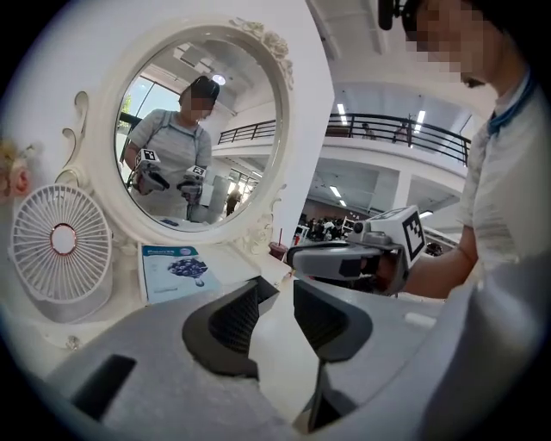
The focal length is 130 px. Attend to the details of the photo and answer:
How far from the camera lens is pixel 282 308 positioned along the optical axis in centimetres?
38.9

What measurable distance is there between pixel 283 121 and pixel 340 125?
311.2cm

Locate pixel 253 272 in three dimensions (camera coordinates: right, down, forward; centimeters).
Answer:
(-5.1, 13.3, 29.1)

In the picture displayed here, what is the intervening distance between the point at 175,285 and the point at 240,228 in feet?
0.86

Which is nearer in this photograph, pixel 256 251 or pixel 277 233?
pixel 256 251

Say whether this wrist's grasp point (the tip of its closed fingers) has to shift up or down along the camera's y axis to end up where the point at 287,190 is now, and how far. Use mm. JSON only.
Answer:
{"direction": "up", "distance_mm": 168}

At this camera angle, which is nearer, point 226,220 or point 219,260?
point 219,260

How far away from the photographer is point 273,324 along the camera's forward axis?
1.030ft

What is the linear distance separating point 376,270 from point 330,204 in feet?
17.89

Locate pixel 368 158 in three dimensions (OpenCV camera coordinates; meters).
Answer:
(1.637, -1.034, 1.898)

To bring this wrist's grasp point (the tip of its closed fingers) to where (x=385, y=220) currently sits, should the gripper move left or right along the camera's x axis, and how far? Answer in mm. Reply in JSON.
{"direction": "right", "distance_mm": 137}

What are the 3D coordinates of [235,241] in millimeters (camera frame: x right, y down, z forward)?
(-130, 82, 412)

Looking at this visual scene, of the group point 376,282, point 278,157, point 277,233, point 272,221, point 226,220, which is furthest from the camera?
point 277,233

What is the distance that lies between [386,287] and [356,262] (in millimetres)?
60

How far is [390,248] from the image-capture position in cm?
11.5

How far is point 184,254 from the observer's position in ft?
0.78

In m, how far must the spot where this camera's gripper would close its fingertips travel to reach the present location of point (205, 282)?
0.16

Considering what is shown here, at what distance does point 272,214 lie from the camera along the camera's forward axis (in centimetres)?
51.4

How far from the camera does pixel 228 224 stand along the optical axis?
38.7 centimetres

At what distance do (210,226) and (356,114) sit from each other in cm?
355.5

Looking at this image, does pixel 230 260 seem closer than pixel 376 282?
No

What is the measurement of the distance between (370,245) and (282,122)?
48.7 centimetres

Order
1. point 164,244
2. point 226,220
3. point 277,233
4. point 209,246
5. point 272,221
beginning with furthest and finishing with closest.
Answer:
point 277,233 > point 272,221 > point 226,220 > point 209,246 > point 164,244

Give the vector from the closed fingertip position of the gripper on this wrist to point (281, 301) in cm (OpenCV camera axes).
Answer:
(1.3, 25.6, 31.2)

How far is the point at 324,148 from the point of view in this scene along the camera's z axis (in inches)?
95.57

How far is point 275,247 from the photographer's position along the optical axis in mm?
609

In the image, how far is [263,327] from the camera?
293 millimetres
